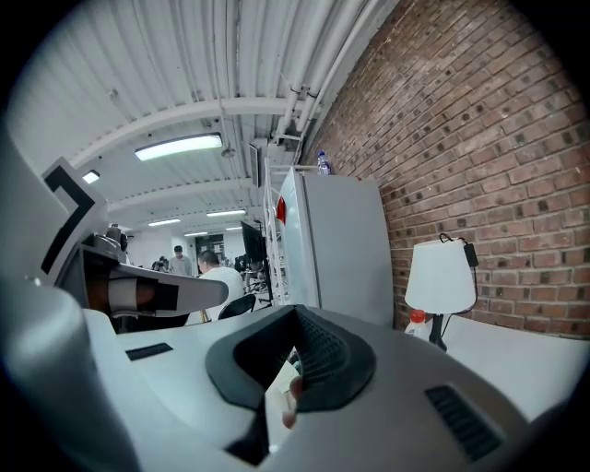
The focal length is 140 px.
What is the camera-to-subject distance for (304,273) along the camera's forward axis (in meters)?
0.587

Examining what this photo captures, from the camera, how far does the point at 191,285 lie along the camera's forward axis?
9.6 cm

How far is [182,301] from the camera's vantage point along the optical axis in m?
0.087

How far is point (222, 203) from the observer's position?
13.423 feet

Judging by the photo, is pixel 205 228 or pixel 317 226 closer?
pixel 317 226

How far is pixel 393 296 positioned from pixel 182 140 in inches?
94.78

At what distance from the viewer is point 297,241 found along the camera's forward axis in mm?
640

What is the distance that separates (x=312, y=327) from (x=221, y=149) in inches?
107.26

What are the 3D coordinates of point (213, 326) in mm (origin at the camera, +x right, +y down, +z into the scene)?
(-47, 52, 66)

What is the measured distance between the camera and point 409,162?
1.839 feet

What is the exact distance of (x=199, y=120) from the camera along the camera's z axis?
4.169 feet

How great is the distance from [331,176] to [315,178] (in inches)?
3.60

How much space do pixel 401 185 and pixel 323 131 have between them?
1.201 meters

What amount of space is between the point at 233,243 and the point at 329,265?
4.276 m

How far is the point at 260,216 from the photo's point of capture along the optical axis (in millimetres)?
4359

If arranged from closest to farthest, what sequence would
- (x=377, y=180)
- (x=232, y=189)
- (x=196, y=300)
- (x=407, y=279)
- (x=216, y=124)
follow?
(x=196, y=300) → (x=407, y=279) → (x=377, y=180) → (x=216, y=124) → (x=232, y=189)

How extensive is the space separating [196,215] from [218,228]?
993 millimetres

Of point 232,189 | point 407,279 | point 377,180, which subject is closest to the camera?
point 407,279

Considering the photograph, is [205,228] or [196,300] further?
[205,228]

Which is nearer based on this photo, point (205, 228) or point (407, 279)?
point (407, 279)

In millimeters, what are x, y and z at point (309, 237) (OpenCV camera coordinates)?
(64, 4, 592)

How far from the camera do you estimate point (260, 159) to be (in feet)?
6.614

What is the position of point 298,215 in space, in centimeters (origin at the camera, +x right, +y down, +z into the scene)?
(1.7, -9.2, 59.3)
